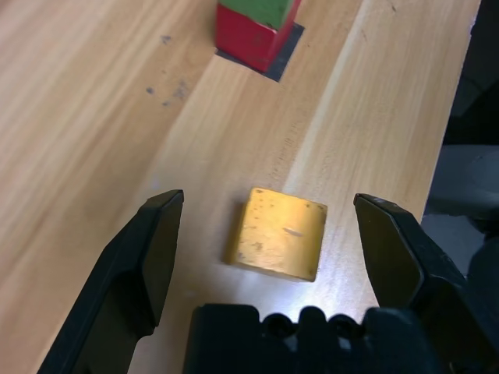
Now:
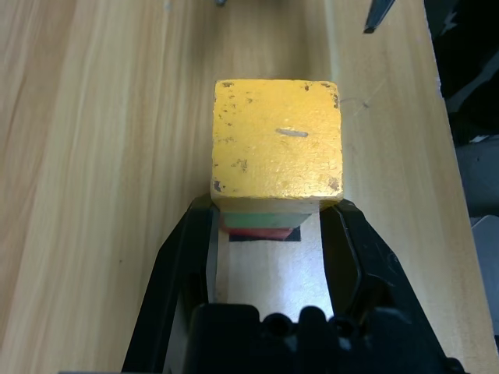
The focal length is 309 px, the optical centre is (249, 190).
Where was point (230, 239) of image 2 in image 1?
[216, 53]
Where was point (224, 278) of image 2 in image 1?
[195, 80]
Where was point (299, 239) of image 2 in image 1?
[277, 81]
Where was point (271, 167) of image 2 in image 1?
moved
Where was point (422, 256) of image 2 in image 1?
[383, 144]
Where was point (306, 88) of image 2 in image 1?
moved
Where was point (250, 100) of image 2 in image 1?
moved
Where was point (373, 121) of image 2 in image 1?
[393, 24]
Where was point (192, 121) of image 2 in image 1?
out of view
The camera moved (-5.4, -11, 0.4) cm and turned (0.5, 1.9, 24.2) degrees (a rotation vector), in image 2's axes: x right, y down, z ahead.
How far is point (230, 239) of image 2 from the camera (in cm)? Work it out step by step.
Match in image 1: (216, 53)
Lens distortion: small
Corrected for the turn = (216, 53) rotated by (-0.5, -1.9, -24.2) degrees = (153, 83)
Disparity in y = 83 - 239 = -156 px
Pixels from centre = 83 - 190 = -107 px
Depth = (focal length * move down - pixels from centre * move ahead) / disparity = (309 * (-11) - (-107) * 0.4) / (-156) = (-3399 - (-42.8)) / (-156) = -3356.2 / (-156) = 21.5 cm
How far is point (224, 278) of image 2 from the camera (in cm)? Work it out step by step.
Match in image 1: (195, 80)
Lens distortion: small
Corrected for the turn = (195, 80) rotated by (-0.5, -1.9, -24.2) degrees = (145, 116)
Disparity in y = 116 - 278 = -162 px
Pixels from centre = 116 - 190 = -74 px
Depth = (focal length * move down - pixels from centre * move ahead) / disparity = (309 * (-11) - (-74) * 0.4) / (-162) = (-3399 - (-29.6)) / (-162) = -3369.4 / (-162) = 20.8 cm
